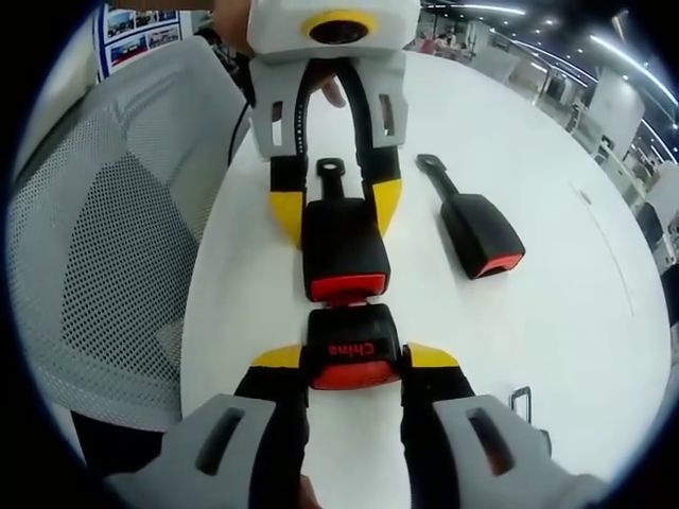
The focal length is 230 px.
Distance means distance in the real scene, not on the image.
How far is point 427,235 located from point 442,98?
1.351ft

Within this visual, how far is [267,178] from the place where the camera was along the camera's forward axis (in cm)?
21.7

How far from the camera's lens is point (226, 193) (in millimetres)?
206

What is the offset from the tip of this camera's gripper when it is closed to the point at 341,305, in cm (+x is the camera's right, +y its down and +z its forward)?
(-0.7, -3.3, 0.6)

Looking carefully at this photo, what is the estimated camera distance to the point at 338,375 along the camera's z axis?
103 mm

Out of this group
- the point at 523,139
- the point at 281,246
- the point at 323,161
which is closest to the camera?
the point at 281,246

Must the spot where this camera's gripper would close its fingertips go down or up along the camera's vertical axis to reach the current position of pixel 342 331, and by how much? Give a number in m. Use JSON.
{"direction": "up", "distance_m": 0.020}

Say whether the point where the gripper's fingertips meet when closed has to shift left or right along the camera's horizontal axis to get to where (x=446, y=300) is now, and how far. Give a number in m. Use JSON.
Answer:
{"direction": "right", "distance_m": 0.069}

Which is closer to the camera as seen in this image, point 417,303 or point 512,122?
point 417,303

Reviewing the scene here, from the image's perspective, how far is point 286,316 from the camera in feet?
0.470

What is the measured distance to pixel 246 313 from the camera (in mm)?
142

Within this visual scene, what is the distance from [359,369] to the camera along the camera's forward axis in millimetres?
105

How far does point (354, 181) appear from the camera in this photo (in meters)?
0.209

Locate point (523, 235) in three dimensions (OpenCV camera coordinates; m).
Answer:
(0.193, -0.022, 0.190)

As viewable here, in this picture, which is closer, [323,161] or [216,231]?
[216,231]

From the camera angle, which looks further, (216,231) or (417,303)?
(216,231)

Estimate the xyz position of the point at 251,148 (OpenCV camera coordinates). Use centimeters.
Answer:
(-12.2, -13.9, 25.0)

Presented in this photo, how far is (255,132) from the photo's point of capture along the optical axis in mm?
108

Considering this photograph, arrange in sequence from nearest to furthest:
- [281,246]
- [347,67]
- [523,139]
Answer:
[347,67], [281,246], [523,139]

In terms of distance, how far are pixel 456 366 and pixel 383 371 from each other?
4.1 cm

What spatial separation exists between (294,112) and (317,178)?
0.106 m

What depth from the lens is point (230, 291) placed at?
150mm

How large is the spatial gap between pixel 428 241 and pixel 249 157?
0.224m

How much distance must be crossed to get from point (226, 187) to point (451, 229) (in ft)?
0.742

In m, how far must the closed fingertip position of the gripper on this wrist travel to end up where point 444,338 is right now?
0.064

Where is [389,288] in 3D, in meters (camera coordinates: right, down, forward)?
(0.031, 0.023, 0.157)

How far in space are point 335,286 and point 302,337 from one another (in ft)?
0.135
